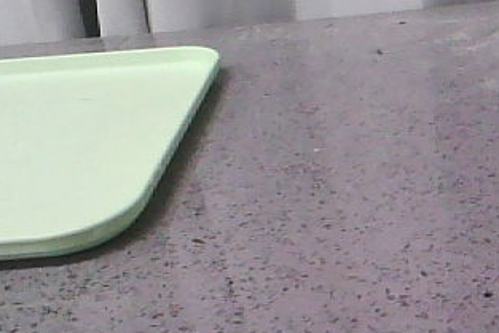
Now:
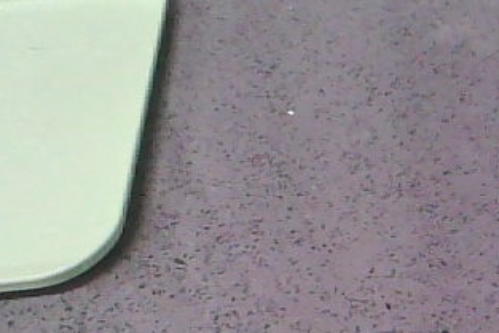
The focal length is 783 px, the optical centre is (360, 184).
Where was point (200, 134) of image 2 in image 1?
[235, 153]
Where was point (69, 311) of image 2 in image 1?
[72, 278]
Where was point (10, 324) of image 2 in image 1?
[7, 288]
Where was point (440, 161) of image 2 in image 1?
[485, 167]
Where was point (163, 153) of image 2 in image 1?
[196, 165]
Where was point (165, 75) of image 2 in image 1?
[208, 116]
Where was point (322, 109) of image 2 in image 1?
[363, 134]
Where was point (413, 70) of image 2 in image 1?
[458, 108]
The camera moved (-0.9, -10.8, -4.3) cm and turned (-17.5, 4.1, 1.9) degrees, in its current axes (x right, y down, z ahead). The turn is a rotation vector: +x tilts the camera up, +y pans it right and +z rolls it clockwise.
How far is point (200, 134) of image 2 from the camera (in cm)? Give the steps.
In image 1: (235, 153)
Lens distortion: small
Without the rotation = (235, 153) rotated by (17.5, -4.1, -1.9) degrees = (162, -94)
Parallax in y = -94 - 134 = -228 px
Pixels from centre = -94 - 184 = -278 px
Depth = (focal length * move down - pixels from centre * move ahead) / parallax = (783 * (-10.8) - (-278) * (-4.3)) / (-228) = (-8456.4 - 1195.4) / (-228) = -9651.8 / (-228) = 42.3 cm
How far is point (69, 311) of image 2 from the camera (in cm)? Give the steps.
In image 1: (72, 278)
Lens distortion: small
Without the rotation = (72, 278) rotated by (17.5, -4.1, -1.9) degrees = (3, 47)
Parallax in y = 47 - 311 = -264 px
Pixels from centre = 47 - 184 = -137 px
Depth = (focal length * move down - pixels from centre * move ahead) / parallax = (783 * (-10.8) - (-137) * (-4.3)) / (-264) = (-8456.4 - 589.1) / (-264) = -9045.5 / (-264) = 34.3 cm
